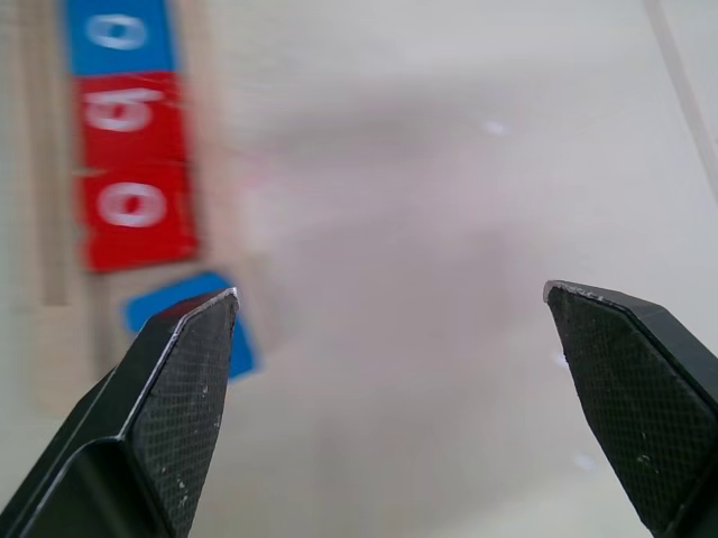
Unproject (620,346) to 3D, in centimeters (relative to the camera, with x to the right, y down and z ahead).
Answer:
(4.5, 1.3, 7.4)

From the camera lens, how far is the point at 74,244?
0.127 meters

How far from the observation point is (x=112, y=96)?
0.441 feet

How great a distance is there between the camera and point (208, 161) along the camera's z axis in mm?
139

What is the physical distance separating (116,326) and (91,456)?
78 millimetres

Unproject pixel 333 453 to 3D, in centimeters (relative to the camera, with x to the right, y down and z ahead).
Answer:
(-0.5, 5.0, 11.8)

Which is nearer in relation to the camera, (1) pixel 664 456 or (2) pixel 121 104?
(1) pixel 664 456

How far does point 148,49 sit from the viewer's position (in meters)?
0.139

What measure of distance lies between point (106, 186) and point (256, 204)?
0.044m

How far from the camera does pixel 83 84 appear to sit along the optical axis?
134mm

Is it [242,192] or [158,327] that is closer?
[158,327]

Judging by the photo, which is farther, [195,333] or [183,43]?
[183,43]

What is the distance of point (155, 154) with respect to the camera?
133 mm

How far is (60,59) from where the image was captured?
13.7 cm

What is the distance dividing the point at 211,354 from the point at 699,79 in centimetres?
21.9

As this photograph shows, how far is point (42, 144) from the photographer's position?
13.2 cm

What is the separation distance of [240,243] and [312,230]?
0.89 inches

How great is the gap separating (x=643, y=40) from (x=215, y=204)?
185mm

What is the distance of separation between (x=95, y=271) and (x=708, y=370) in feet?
0.462

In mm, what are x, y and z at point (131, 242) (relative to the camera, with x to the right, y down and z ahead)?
(-64, -7, 127)

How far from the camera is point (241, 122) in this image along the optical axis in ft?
0.471
